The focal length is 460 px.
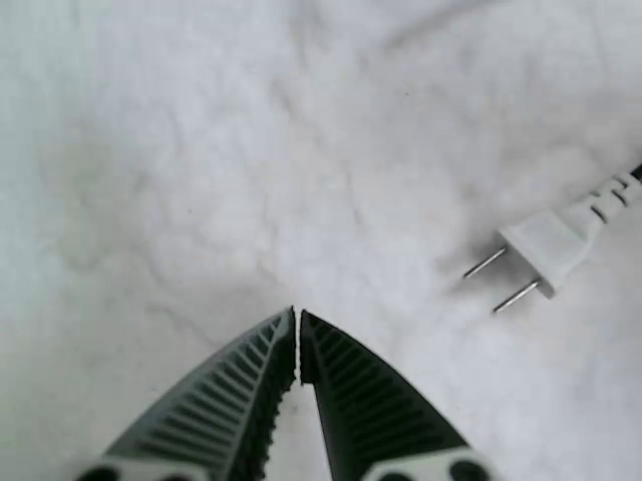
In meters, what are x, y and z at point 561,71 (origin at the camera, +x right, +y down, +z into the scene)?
(0.065, -0.043, 0.119)

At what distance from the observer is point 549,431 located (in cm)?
13.0

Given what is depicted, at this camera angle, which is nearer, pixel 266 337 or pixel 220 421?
pixel 220 421

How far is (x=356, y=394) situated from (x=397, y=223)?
53 millimetres

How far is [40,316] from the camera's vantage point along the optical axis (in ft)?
0.511

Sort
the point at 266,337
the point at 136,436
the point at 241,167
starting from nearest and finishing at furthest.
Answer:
1. the point at 136,436
2. the point at 266,337
3. the point at 241,167

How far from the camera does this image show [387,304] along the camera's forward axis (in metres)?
0.134

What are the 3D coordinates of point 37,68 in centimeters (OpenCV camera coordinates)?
(-8.8, -5.3, 14.6)

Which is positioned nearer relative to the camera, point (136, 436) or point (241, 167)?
point (136, 436)

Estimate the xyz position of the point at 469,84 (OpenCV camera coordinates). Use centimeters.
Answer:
(4.3, -4.1, 12.4)

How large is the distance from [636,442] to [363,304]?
85 millimetres

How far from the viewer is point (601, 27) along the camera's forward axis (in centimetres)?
11.7

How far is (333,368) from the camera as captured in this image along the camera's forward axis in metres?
0.104

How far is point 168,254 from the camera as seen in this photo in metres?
0.145

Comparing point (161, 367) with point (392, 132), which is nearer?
point (392, 132)

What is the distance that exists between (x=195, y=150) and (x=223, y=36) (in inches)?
1.35

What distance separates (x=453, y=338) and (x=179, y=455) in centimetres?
8.3

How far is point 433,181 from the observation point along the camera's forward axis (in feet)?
0.421

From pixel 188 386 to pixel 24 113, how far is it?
0.111 metres

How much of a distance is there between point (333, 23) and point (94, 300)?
0.114 m

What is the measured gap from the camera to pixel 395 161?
129 millimetres

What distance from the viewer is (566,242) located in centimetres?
12.2

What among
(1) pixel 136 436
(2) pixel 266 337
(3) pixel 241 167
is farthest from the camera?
(3) pixel 241 167
